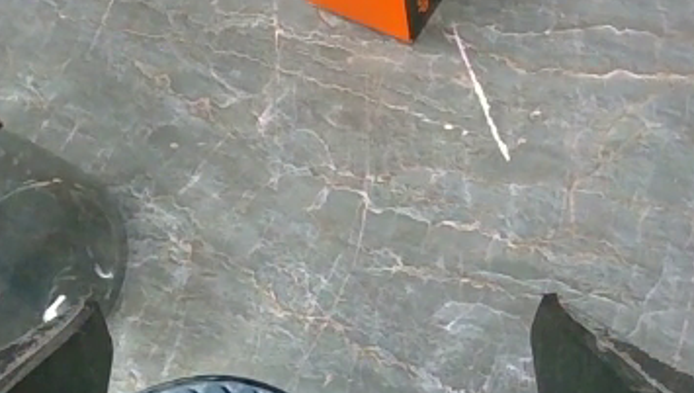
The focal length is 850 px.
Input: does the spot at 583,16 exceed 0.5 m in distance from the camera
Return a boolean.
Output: False
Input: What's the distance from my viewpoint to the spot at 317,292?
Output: 0.321 m
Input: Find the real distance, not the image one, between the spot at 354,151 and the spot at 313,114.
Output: 0.026 m
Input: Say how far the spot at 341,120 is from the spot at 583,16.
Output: 0.110 m
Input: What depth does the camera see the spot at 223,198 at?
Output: 0.344 m
